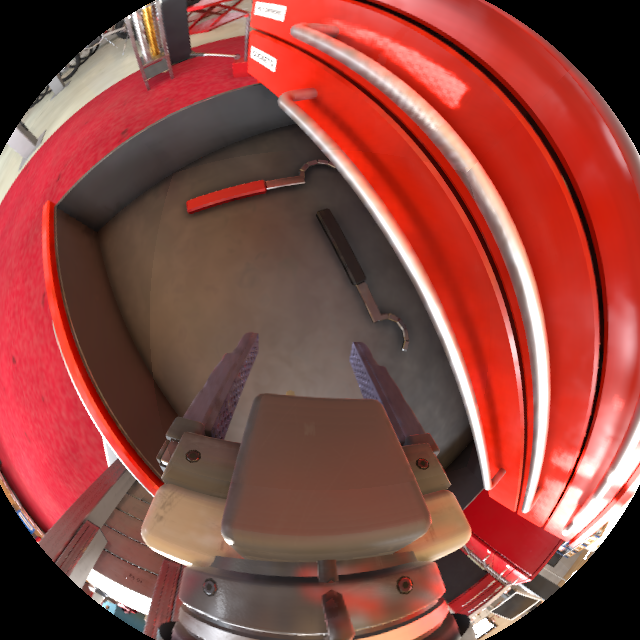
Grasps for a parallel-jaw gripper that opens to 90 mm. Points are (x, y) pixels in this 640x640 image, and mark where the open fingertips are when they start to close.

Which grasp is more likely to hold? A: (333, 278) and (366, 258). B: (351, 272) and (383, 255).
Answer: A

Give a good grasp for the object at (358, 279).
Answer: [[348, 293], [370, 277]]

